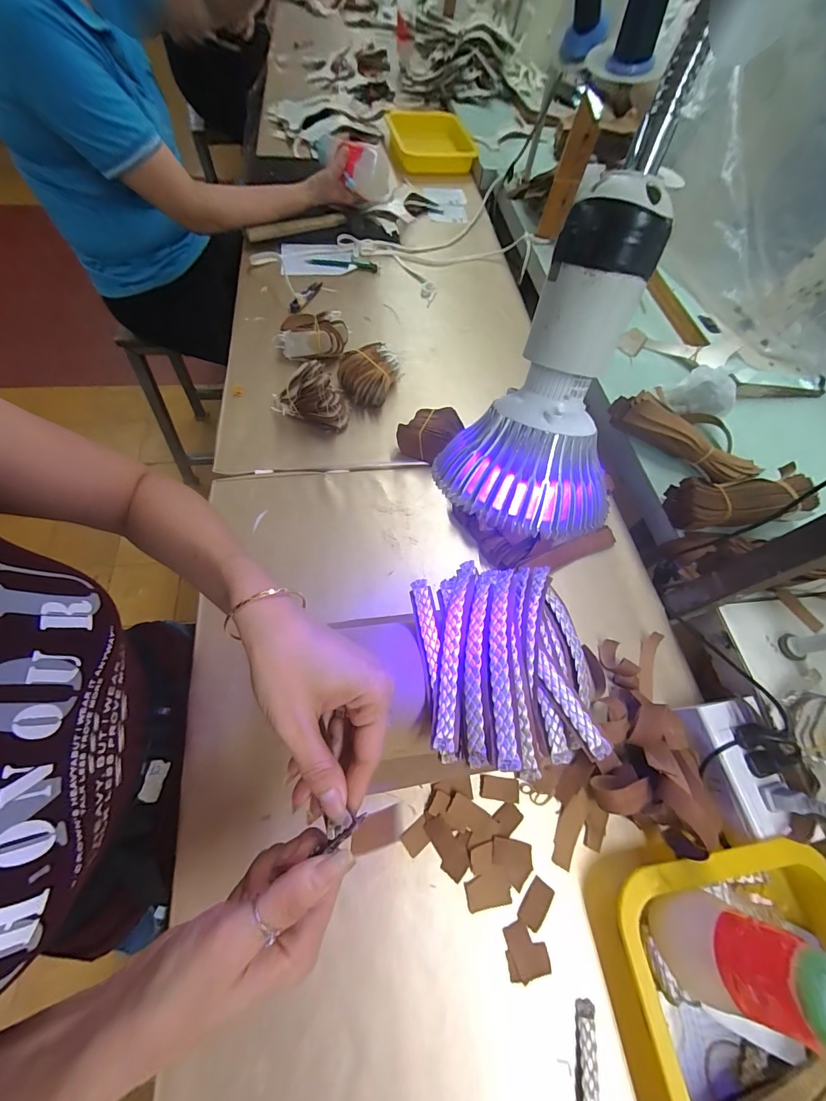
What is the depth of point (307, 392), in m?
0.504
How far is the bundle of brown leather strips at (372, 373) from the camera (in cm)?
57.0
